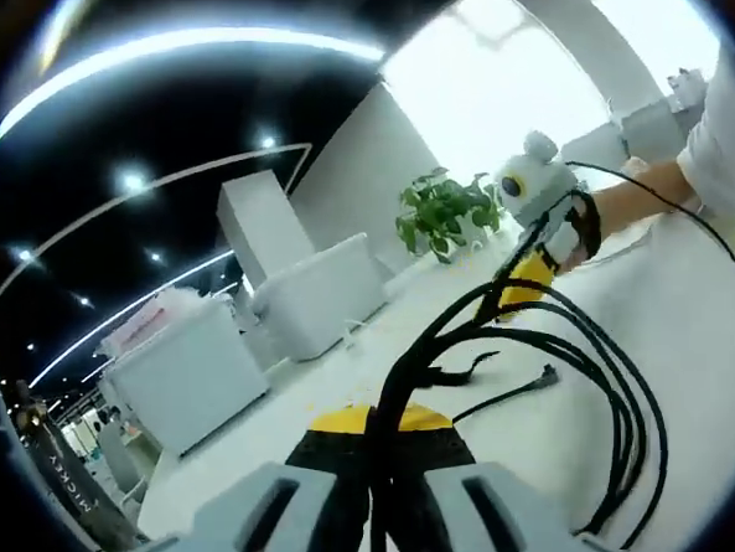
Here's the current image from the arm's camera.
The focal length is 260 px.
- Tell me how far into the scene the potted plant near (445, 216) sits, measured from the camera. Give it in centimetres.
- It's roughly 83.7 centimetres from the lens.
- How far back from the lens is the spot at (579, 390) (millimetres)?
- The camera is 128 millimetres from the spot at (579, 390).
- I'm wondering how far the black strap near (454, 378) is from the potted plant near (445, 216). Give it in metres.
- roughly 0.682 metres
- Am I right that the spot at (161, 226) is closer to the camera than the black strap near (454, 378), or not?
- no
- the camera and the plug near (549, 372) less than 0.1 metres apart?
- no
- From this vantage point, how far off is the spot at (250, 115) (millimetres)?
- Maybe 2231 millimetres.
